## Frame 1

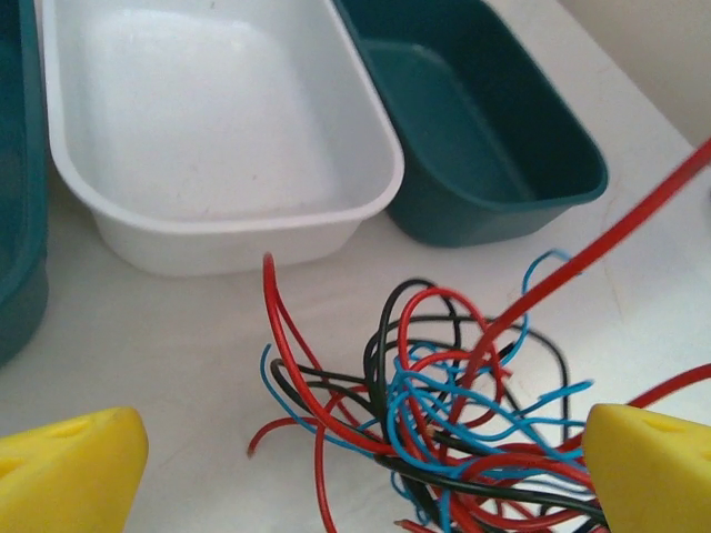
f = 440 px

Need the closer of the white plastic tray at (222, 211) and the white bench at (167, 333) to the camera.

the white bench

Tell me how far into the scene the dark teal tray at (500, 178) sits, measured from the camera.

36.1 cm

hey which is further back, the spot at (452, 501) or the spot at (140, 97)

the spot at (140, 97)

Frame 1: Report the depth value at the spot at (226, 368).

21.5 cm

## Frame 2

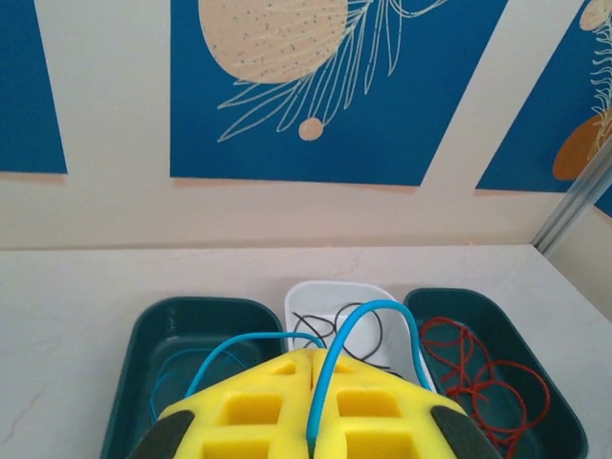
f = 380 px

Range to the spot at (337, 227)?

66.9 cm

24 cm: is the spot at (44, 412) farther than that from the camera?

yes

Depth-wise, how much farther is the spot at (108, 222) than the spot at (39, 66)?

14.2 cm

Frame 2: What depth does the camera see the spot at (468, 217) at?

75.2 cm

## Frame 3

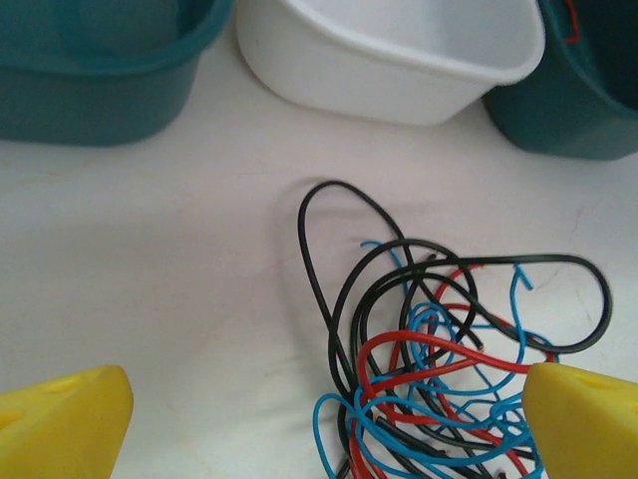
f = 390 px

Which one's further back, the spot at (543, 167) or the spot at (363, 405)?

the spot at (543, 167)

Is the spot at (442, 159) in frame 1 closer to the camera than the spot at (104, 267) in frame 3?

no

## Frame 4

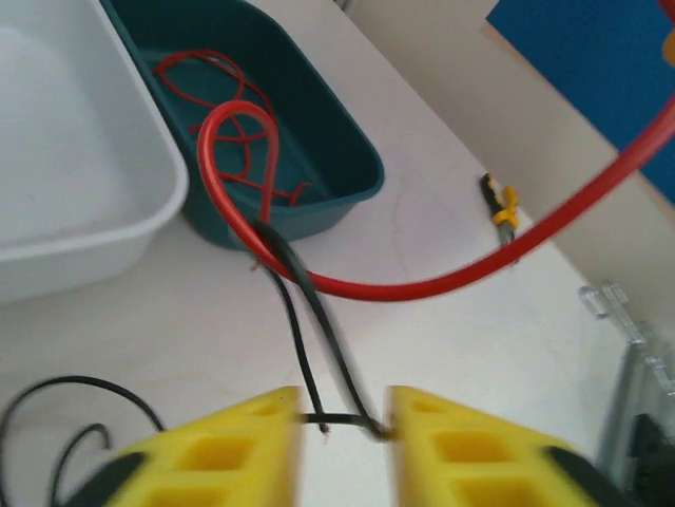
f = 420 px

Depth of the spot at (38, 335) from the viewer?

20.9 cm

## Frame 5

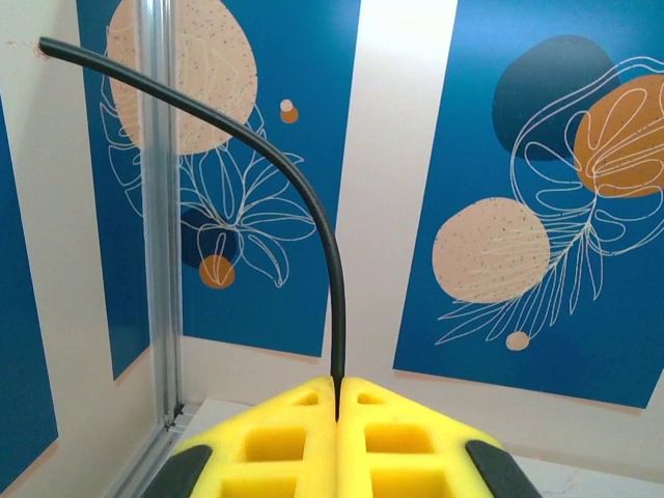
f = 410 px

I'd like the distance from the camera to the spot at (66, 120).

43.1 cm

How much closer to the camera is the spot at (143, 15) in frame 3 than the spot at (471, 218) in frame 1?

6.5 cm

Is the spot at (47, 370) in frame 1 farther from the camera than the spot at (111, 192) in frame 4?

no

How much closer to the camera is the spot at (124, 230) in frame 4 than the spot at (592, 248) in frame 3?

7.4 cm

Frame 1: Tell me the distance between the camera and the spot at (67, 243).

21.8 cm

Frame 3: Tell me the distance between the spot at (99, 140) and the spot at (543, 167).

27.6 cm

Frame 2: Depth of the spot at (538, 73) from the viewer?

57.5 cm

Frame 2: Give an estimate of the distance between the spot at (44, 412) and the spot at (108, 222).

25.2 cm

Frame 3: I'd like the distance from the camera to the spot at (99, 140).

15.2 cm

